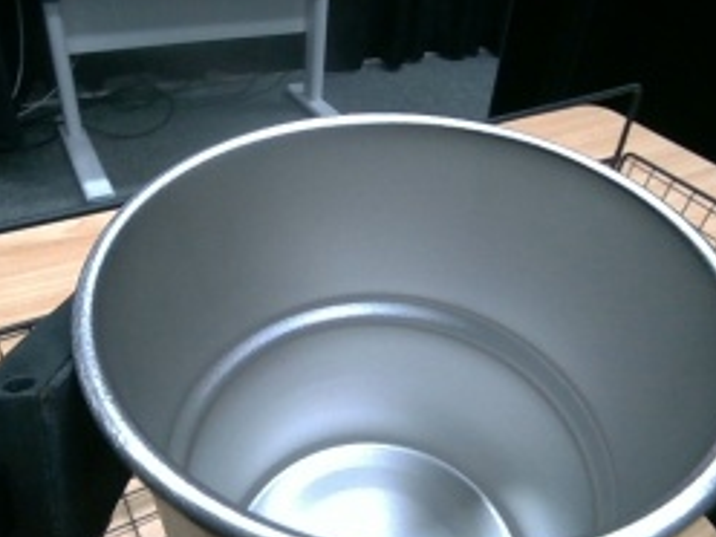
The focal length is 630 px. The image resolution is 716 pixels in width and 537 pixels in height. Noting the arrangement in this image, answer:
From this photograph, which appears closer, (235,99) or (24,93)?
(24,93)

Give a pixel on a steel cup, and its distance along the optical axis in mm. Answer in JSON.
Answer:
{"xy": [417, 359], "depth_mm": 110}

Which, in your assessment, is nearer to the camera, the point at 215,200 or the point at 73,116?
the point at 215,200

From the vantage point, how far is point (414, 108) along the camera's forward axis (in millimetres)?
2087

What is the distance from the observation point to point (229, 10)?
1675 mm

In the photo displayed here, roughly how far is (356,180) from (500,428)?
4.8 centimetres

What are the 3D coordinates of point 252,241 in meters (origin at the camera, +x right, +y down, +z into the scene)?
(-0.016, -0.004, 0.092)

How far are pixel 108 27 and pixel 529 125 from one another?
1.35 metres

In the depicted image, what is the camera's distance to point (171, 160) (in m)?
1.65

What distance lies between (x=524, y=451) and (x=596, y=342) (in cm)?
2.4

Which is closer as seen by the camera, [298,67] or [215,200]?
[215,200]

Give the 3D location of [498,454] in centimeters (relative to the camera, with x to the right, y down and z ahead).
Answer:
(2.3, 3.1, 10.7)

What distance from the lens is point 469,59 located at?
8.197ft

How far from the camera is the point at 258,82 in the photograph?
2085 mm

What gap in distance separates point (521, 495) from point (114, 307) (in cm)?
7.2

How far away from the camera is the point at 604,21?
122.8 cm

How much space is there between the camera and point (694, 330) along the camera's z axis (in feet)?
0.24

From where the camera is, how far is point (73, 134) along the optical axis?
160.8 centimetres
